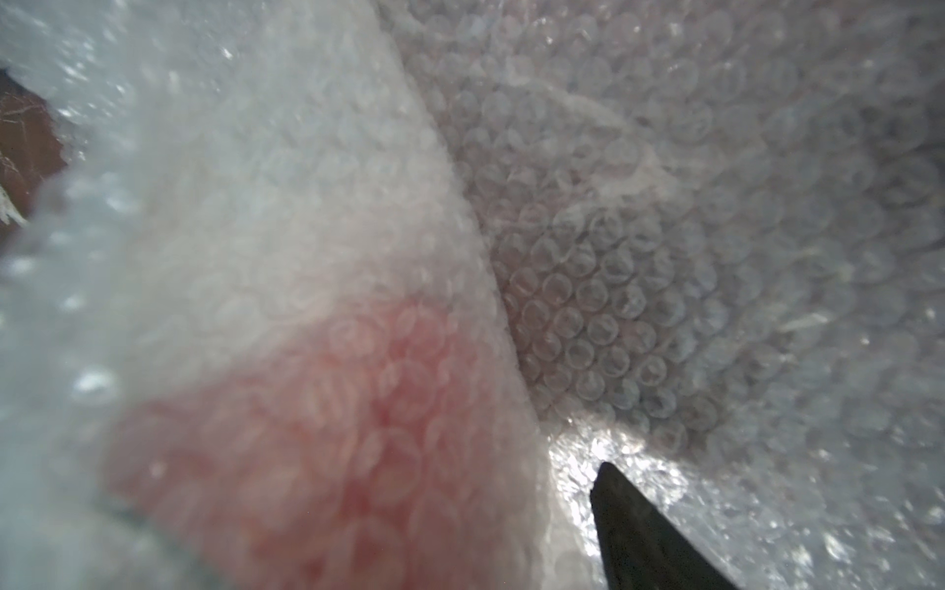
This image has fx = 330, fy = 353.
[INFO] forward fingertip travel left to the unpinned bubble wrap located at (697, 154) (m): 0.032
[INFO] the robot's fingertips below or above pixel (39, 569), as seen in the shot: above
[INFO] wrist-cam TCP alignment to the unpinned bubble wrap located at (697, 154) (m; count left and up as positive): [-0.061, 0.079]
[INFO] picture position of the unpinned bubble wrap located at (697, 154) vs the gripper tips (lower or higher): higher
